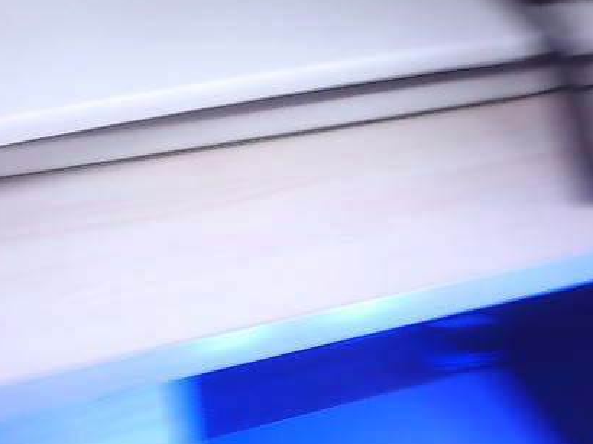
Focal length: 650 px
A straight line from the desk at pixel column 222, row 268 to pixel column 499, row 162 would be twenty-one centimetres long.
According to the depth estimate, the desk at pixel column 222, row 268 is thirty-five centimetres from the camera.
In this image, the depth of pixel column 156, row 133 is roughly forty-two centimetres.
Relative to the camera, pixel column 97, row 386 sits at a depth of thirty centimetres.
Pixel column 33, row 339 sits thirty centimetres from the camera.
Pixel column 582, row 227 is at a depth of thirty-nine centimetres.
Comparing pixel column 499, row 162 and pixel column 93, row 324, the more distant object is pixel column 499, row 162.
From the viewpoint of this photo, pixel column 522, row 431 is ninety-eight centimetres away.
